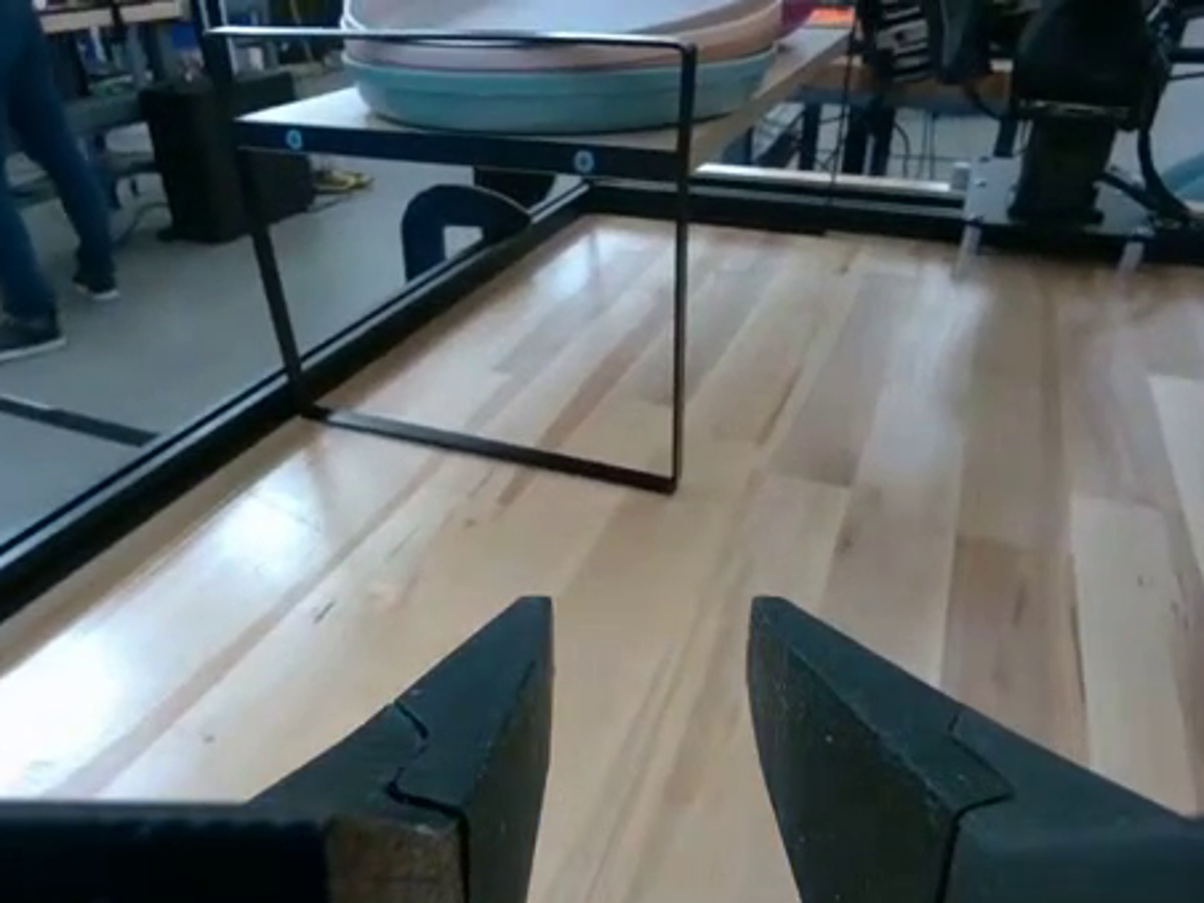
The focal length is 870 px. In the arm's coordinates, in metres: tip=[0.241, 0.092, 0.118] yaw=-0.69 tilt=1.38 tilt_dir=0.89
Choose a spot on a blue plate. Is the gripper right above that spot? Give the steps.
Blue plate: at (515, 102)
Spot straight below the gripper: below the image
Offset right in the image ~ -0.034 m
Offset up in the image ~ 0.249 m
Image right, in the arm's axes = (cos(yaw), sin(yaw)) = (cos(-0.69), sin(-0.69)) = (0.771, -0.637)
Image up, in the arm's axes = (-sin(yaw), cos(yaw)) = (0.637, 0.771)
Move = offset right * image right + offset up * image up = -0.034 * (0.771, -0.637) + 0.249 * (0.637, 0.771) = (0.132, 0.214) m
Target = tip + move = (0.241, 0.092) + (0.132, 0.214) = (0.373, 0.306) m
Length of the move = sqrt(0.132**2 + 0.214**2) = 0.251 m
Lined up (within 0.02 m)? 0.251 >= 0.02, so no
